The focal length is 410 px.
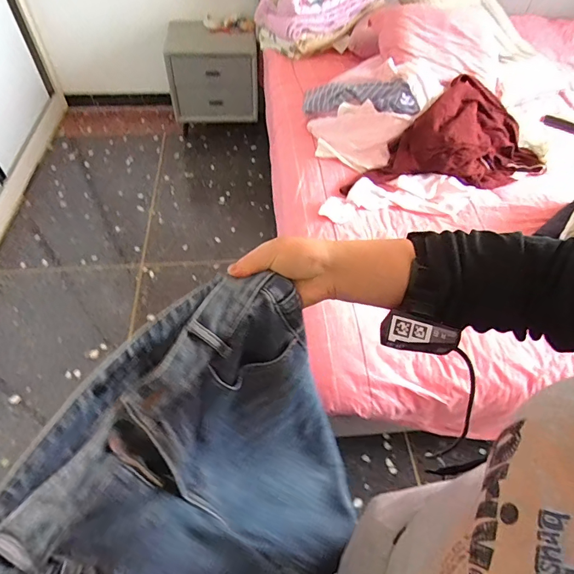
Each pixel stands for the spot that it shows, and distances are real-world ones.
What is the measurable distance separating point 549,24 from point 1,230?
103.18 inches

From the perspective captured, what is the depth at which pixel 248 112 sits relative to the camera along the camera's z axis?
78.88 inches

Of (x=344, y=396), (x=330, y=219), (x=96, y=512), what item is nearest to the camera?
(x=96, y=512)

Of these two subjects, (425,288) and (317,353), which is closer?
(425,288)

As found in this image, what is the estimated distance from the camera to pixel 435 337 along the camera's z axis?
37.9cm

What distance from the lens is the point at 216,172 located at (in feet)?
6.378

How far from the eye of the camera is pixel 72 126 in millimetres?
2116

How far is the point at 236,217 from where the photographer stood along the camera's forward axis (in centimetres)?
179.7

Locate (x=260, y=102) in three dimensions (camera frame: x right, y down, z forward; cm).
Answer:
(-12.8, -88.9, 195.2)

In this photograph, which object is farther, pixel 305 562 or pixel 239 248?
pixel 239 248

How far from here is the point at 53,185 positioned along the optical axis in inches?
72.87

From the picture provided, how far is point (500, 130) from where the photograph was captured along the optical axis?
1.230 metres

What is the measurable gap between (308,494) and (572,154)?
4.229 feet

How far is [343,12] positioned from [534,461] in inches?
67.07

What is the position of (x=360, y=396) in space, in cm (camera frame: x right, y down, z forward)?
(15.1, 22.5, 83.3)

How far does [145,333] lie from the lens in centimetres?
37.8

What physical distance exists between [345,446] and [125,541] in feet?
3.219

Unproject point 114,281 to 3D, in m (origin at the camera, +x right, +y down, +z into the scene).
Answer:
(-0.672, -0.020, 1.584)

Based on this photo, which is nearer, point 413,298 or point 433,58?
point 413,298

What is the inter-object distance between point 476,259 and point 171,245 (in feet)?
4.856

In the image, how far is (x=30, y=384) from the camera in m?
1.316

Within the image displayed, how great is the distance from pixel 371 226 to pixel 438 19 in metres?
0.845

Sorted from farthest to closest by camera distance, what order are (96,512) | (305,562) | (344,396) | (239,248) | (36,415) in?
(239,248)
(36,415)
(344,396)
(305,562)
(96,512)
